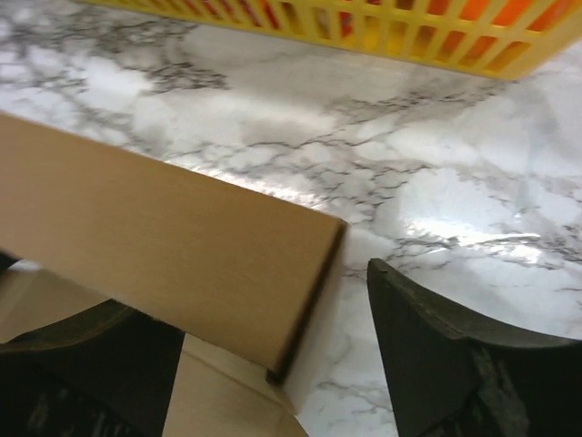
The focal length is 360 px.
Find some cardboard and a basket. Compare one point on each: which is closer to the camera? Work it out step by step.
Cardboard: pixel (229, 263), depth ≈ 9.2 cm
Basket: pixel (494, 38), depth ≈ 17.3 cm
Comparison: 9.2 < 17.3
Closer to the camera: cardboard
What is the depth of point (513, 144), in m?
0.22
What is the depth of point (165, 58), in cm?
27.2
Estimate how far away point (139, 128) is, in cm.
27.4
